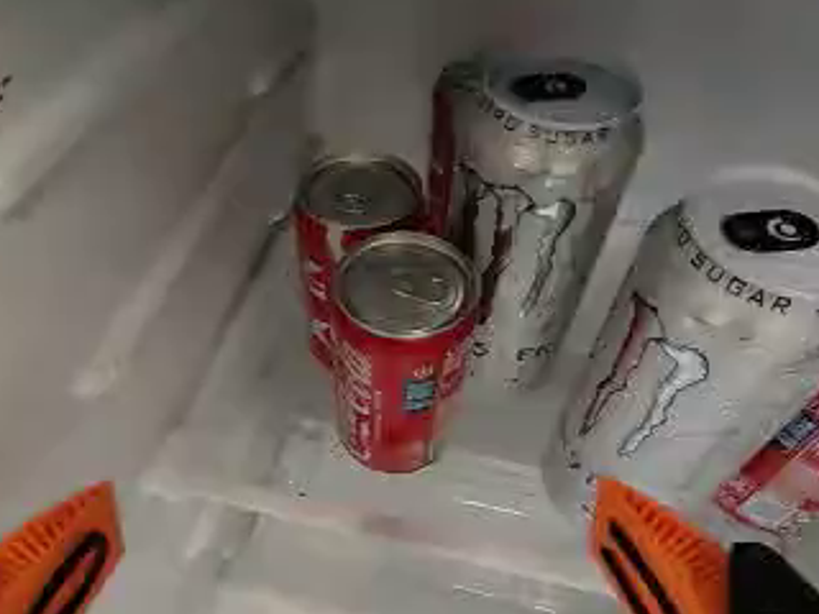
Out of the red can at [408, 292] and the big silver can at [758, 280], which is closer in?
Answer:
the big silver can
